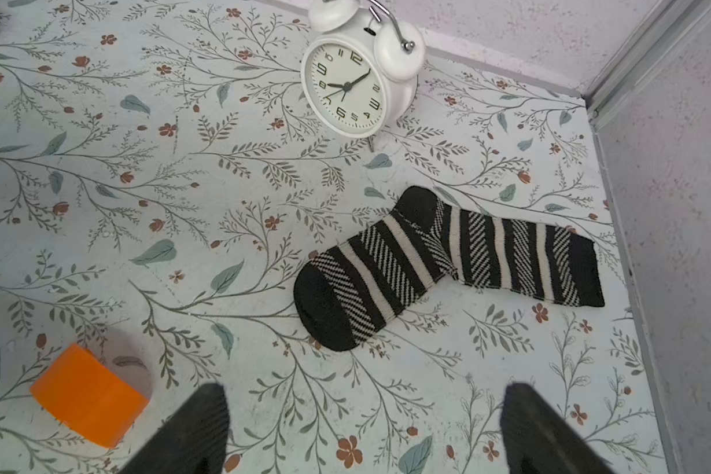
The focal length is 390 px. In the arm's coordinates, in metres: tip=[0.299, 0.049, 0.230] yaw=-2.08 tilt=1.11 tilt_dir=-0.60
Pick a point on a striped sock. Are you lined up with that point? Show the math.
Striped sock: pixel (450, 261)
Where the gripper would land if lowered straight down: (307, 462)
Gap right in the picture ~ 0.121 m
Gap up in the picture ~ 0.151 m
Picture right, in the arm's axes = (cos(yaw), sin(yaw)) = (cos(-2.08), sin(-2.08)) = (-0.487, -0.873)
Picture up, in the arm's axes = (-sin(yaw), cos(yaw)) = (0.873, -0.487)
Move = gap right * picture right + gap up * picture up = 0.121 * (-0.487, -0.873) + 0.151 * (0.873, -0.487) = (0.073, -0.179) m
Target = tip + move = (0.299, 0.049) + (0.073, -0.179) = (0.372, -0.130) m
Length of the move = sqrt(0.073**2 + (-0.179)**2) = 0.193 m
Lined up (within 0.02 m)? 0.193 >= 0.02, so no
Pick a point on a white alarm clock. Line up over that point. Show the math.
White alarm clock: pixel (357, 81)
Where the gripper would land if lowered straight down: (307, 462)
Gap right in the picture ~ 0.016 m
Gap up in the picture ~ 0.284 m
Picture right, in the arm's axes = (cos(yaw), sin(yaw)) = (cos(-2.08), sin(-2.08)) = (-0.487, -0.873)
Picture up, in the arm's axes = (-sin(yaw), cos(yaw)) = (0.873, -0.487)
Move = gap right * picture right + gap up * picture up = 0.016 * (-0.487, -0.873) + 0.284 * (0.873, -0.487) = (0.240, -0.152) m
Target = tip + move = (0.299, 0.049) + (0.240, -0.152) = (0.539, -0.103) m
Length of the move = sqrt(0.240**2 + (-0.152)**2) = 0.284 m
Lined up to begin with (within 0.02 m)? 0.284 >= 0.02, so no
